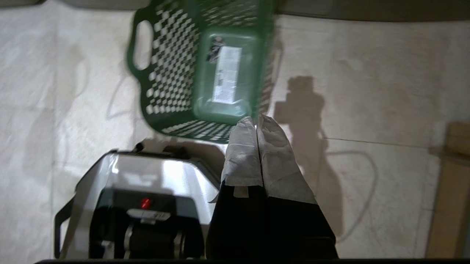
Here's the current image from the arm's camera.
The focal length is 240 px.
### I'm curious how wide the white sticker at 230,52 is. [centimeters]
7.5

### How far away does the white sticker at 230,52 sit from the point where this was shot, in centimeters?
80.4

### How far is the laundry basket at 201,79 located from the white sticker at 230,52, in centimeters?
13.4

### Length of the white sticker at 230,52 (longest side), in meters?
0.192

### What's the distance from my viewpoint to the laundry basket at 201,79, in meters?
0.813

